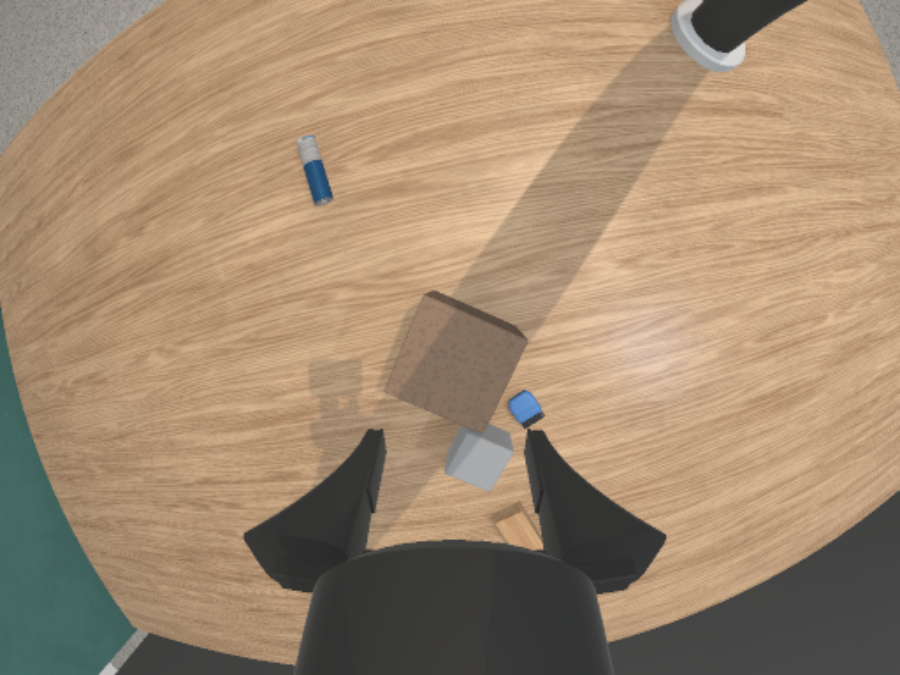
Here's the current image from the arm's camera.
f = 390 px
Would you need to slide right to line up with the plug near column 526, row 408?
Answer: Yes
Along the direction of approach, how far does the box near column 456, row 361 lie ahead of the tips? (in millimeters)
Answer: 132
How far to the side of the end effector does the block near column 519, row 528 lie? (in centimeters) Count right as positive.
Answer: +6.5
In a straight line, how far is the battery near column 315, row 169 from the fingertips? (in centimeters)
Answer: 28.3
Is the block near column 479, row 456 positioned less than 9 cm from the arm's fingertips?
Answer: No
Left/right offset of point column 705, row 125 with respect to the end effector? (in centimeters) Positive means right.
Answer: +25.2
